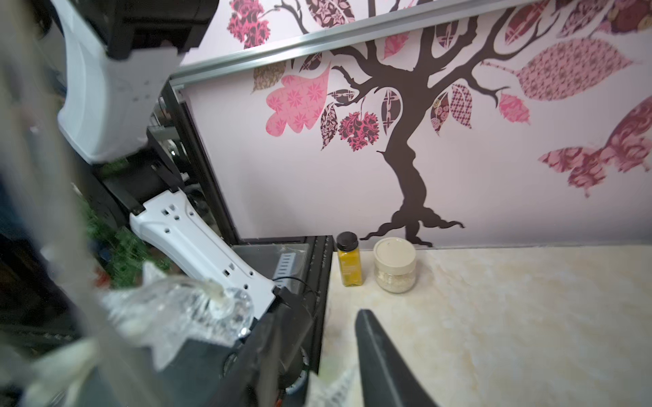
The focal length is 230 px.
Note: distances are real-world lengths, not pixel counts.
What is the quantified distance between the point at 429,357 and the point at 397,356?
38.2cm

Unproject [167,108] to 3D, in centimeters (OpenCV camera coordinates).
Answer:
(-32.9, -17.9, 49.9)

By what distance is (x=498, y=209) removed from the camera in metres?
0.53

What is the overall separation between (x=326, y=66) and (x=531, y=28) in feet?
1.12

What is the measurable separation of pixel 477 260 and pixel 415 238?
145 mm

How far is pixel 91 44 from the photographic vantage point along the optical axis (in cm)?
14.9

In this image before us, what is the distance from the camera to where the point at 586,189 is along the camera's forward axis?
18.76 inches

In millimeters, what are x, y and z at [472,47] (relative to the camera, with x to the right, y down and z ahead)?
(269, -240, 396)

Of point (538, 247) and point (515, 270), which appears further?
point (538, 247)

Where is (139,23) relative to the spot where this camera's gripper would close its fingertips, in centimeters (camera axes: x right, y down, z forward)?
(-10.3, -14.3, 3.6)

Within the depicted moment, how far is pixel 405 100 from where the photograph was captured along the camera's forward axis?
1.481 feet

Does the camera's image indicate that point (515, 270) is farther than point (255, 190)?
No

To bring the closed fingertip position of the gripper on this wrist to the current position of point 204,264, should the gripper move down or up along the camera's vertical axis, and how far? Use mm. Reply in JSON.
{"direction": "down", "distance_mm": 25}

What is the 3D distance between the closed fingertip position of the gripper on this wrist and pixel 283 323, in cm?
20.9

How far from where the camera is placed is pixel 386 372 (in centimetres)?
5.8

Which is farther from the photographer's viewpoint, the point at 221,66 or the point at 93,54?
the point at 221,66

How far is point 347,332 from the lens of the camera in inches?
16.24

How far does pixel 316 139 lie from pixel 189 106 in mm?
298

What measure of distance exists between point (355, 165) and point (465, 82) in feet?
0.83

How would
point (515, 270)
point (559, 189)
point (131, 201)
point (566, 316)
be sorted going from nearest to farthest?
point (131, 201), point (566, 316), point (515, 270), point (559, 189)

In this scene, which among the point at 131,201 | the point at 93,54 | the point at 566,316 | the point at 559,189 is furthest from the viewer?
the point at 559,189

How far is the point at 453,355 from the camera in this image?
352 mm

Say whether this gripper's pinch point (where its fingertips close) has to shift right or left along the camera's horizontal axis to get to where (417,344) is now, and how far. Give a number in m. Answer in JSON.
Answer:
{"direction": "right", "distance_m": 0.164}

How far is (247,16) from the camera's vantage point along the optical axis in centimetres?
42.3

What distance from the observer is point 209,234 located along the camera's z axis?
0.29m

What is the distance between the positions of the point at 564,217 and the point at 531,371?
14.48 inches

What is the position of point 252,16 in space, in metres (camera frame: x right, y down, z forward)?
(-0.120, -0.310, 0.422)
